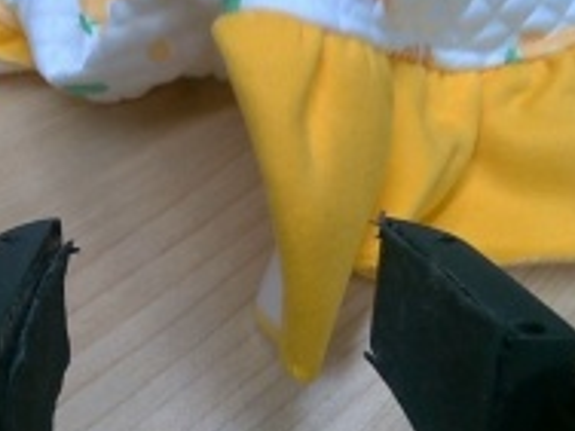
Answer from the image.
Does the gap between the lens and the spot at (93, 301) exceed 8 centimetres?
yes
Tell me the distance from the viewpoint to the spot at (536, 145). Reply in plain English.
Seen from the camera, the spot at (536, 145) lies at a depth of 8.4 inches.
